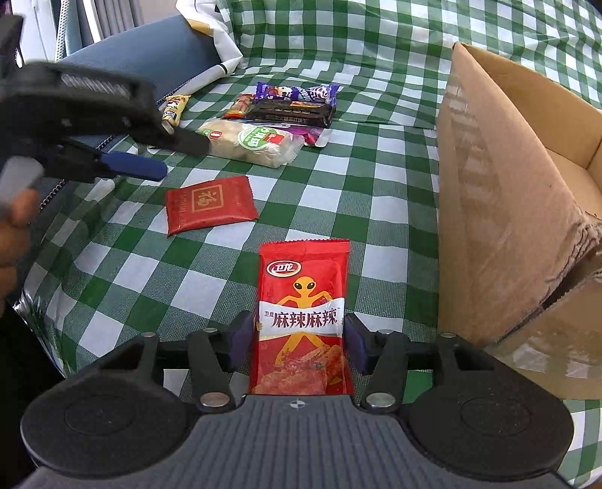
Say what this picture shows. A black gripper is positioned around a red snack packet on a checkered cloth, with other packets and an open cardboard box nearby.
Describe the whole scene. Several colourful snack packets lie on a green and white checkered cloth, with a red one between the black gripper jaws at the bottom. An open cardboard box stands on the right. On the left, part of another dark gripper-like device and some fingers can be seen.
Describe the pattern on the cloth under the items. The cloth has a green and white checkered pattern.
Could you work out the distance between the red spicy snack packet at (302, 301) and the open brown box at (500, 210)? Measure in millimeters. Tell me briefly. Straight line: 103 mm.
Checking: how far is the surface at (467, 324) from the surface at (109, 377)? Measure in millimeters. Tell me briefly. It comes to 148 mm.
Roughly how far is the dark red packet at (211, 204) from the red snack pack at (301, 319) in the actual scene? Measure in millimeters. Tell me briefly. About 146 mm, straight-line.
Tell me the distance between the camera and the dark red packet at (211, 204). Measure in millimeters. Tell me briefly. It's 229 mm away.
